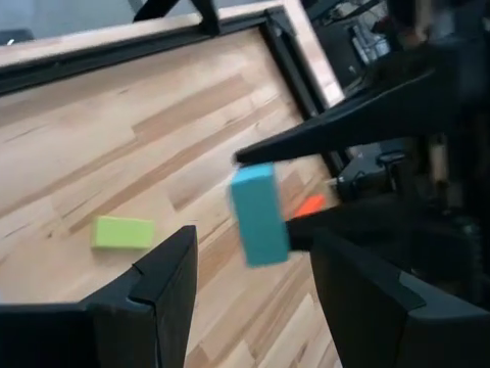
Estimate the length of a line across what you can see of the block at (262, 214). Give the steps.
Actual size ≈ 1.5 cm
Opposite edges: (237, 220), (281, 211)
Size in the image = sqrt((281 - 237)^2 + (220 - 211)^2) = 45 px
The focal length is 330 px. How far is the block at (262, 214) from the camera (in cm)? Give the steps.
Depth = focal length * actual size / size in the image = 330 * 1.5 / 45 = 11.0 cm
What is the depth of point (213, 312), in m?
0.400
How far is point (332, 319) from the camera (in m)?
0.089
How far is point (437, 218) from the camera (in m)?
0.127
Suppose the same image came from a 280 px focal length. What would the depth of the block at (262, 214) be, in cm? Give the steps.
Depth = focal length * actual size / size in the image = 280 * 1.5 / 45 = 9.3 cm
